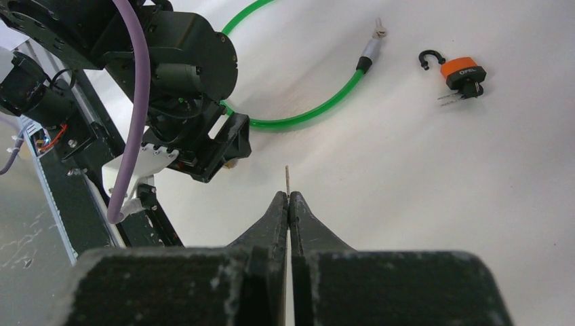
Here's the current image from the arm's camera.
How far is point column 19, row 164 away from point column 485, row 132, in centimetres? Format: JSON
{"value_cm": 77.1}

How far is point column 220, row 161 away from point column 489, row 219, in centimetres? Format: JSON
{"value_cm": 32.3}

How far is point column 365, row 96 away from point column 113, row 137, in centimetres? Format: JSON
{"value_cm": 44.1}

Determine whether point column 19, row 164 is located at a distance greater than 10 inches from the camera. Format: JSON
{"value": true}

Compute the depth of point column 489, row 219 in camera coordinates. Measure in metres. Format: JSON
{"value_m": 0.341}

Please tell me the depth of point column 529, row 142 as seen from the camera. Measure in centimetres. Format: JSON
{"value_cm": 36.5}

